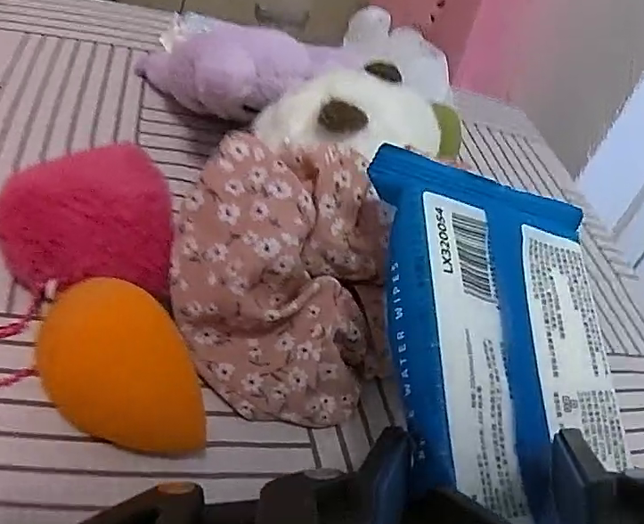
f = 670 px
From the viewpoint of this photo, the point at (483,196) is 18.8 cm away.
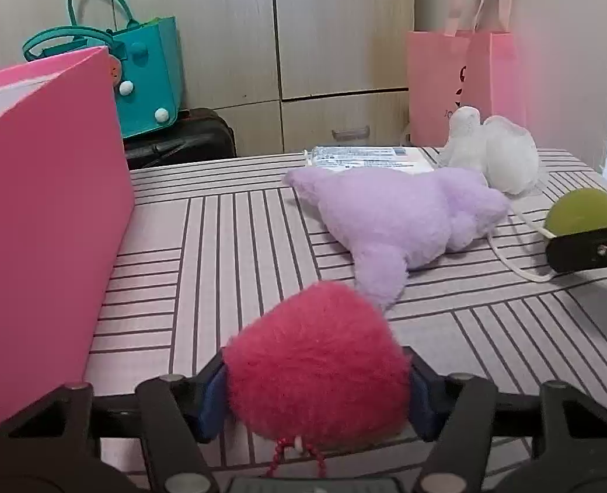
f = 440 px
From the viewpoint of this photo, the point at (284,139) is 105.4 cm away.
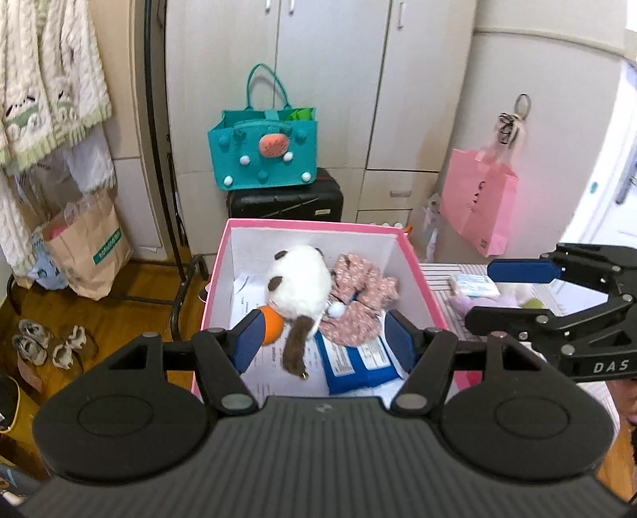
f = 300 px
From the viewpoint of this photo, the point at (462,167) is 90.1 cm away.
